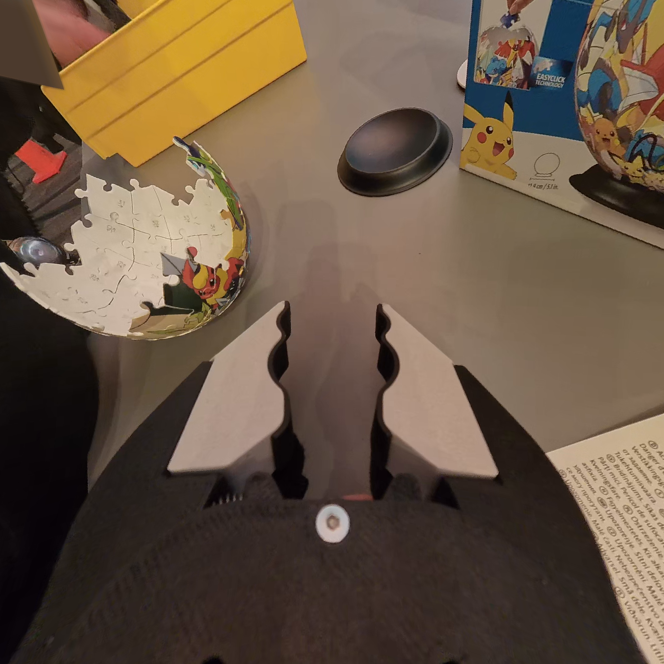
Depth estimate for pixel (626,522), please. Answer in metres. 0.106 meters
What depth would a depth sensor at the camera report for pixel (207,51) (metres)? 0.307 meters
Need the farther of pixel (646,166) and pixel (152,118) from the camera. pixel (152,118)
What depth does the camera see pixel (369,276) at (metres)? 0.190 meters
